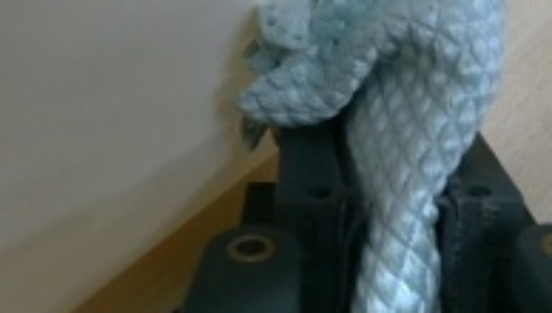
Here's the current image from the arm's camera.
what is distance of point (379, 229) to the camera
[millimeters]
80

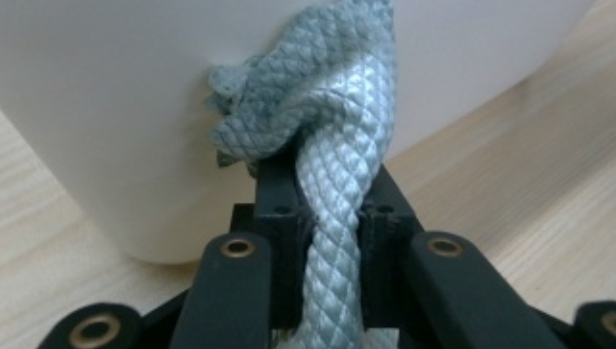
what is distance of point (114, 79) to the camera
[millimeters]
84

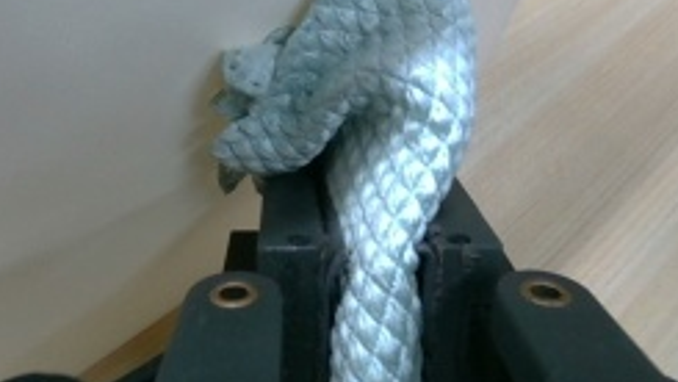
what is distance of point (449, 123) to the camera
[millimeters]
84

